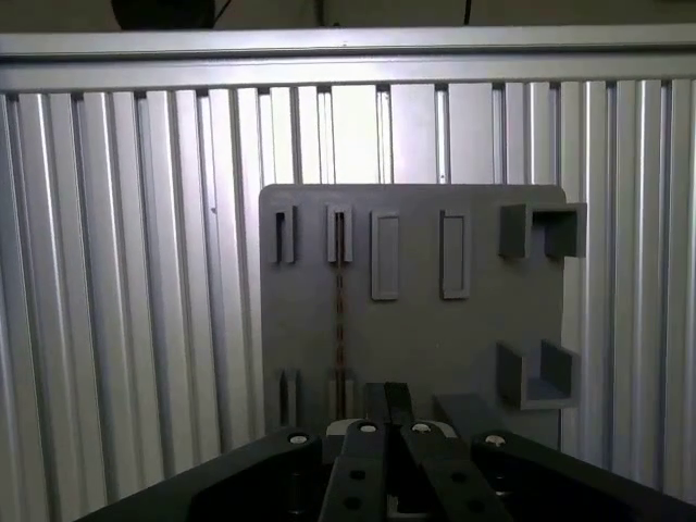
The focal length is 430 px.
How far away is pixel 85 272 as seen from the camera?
282 millimetres

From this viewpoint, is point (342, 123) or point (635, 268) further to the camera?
point (635, 268)

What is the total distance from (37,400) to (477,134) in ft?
1.141

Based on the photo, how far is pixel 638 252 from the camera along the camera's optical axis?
303 mm

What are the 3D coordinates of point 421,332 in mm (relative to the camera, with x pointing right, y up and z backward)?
(49, -45, -290)

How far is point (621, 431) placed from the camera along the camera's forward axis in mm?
312

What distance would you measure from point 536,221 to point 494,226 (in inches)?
1.16

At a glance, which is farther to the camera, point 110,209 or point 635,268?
point 635,268

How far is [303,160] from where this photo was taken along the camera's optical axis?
28.4 cm

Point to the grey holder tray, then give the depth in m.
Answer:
[424,348], 0.291 m

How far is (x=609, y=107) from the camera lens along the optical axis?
29.6cm

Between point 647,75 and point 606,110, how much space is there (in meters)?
0.035

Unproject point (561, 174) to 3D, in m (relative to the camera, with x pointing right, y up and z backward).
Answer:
(0.147, 0.063, -0.294)

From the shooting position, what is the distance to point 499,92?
0.963 ft

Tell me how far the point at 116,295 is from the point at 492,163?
26.7 cm

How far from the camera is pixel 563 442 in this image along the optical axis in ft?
1.018

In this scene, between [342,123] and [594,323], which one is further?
[594,323]

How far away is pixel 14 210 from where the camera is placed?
276mm
